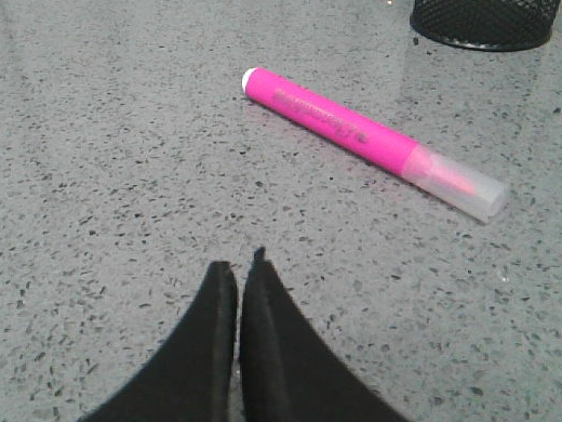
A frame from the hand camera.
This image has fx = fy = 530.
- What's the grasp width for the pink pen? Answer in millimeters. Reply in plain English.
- My estimate is 16 millimetres.
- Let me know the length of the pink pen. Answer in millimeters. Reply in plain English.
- 125 millimetres.
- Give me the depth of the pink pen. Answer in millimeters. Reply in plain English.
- Close to 211 millimetres.
